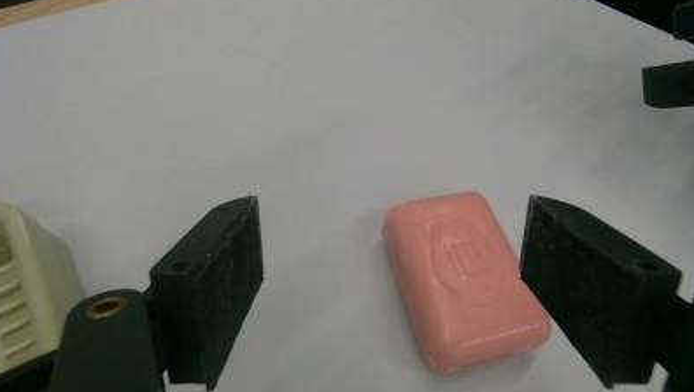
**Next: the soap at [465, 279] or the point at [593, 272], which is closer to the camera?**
the point at [593, 272]

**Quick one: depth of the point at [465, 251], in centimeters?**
17 centimeters

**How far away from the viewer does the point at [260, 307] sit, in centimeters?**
18 centimeters

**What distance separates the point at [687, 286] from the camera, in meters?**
0.19 meters

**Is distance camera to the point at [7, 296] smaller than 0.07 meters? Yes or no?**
no

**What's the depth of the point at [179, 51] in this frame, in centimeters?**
29 centimeters

